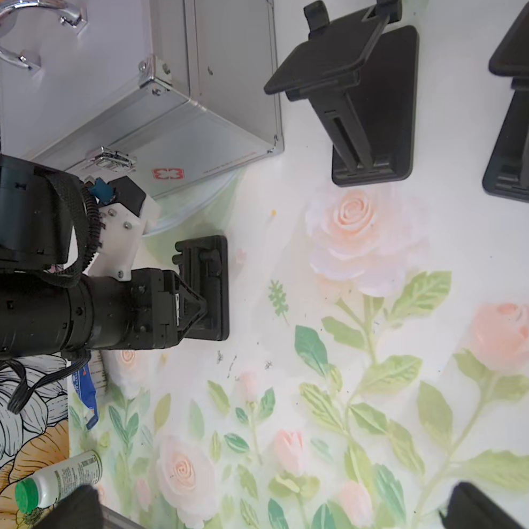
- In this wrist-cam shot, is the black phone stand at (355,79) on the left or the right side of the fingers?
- Right
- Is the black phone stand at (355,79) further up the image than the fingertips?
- Yes
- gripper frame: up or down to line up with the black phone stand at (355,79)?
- Up
